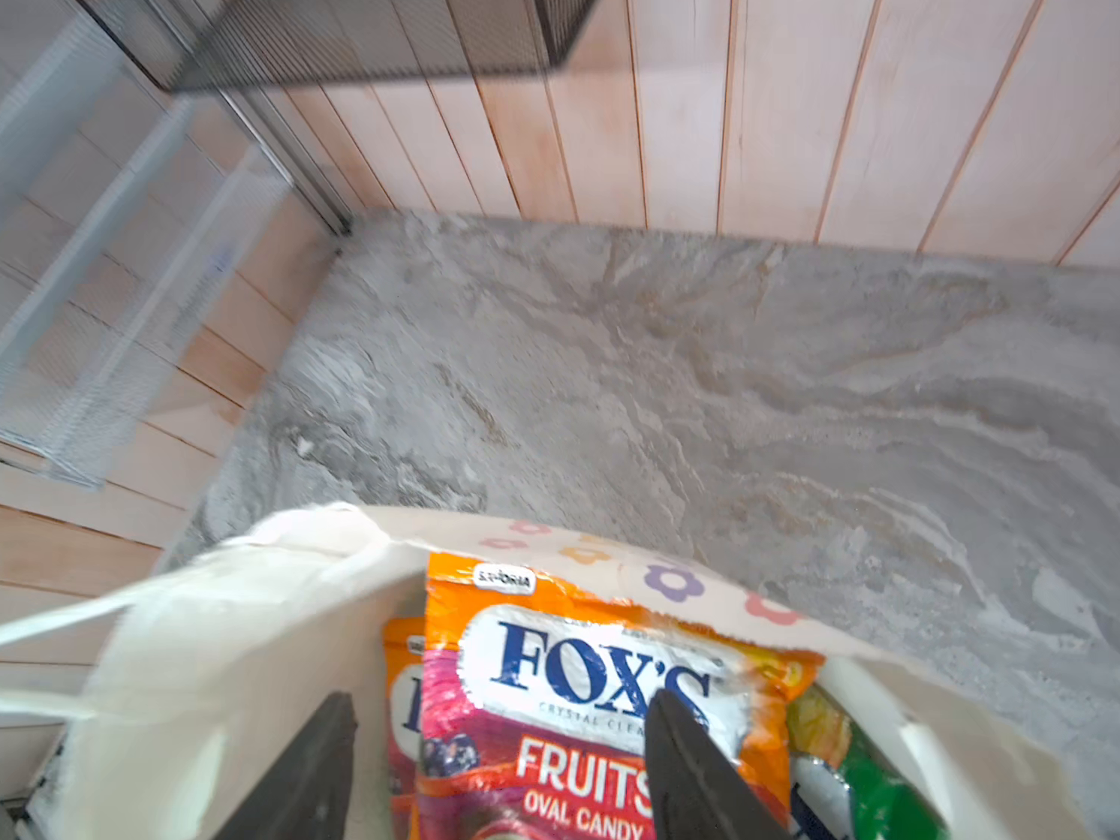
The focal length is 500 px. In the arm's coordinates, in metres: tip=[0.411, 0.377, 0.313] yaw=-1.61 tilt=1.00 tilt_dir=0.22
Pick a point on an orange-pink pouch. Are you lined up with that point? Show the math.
Orange-pink pouch: pixel (537, 778)
Spot straight below the gripper: (595, 723)
Offset right in the image ≈ -0.019 m
Offset up in the image ≈ -0.015 m
Image right, in the arm's axes = (cos(yaw), sin(yaw)) = (cos(-1.61), sin(-1.61)) = (-0.039, -0.999)
Image up, in the arm's axes = (-sin(yaw), cos(yaw)) = (0.999, -0.039)
Move = offset right × image right + offset up × image up = -0.019 × (-0.039, -0.999) + (-0.015) × (0.999, -0.039) = (-0.014, 0.020) m
Target = tip + move = (0.411, 0.377) + (-0.014, 0.020) = (0.397, 0.397) m
Distance to move = √((-0.014)² + 0.020²) = 0.024 m
Lined up (within 0.02 m)? 0.024 ≥ 0.02, so no
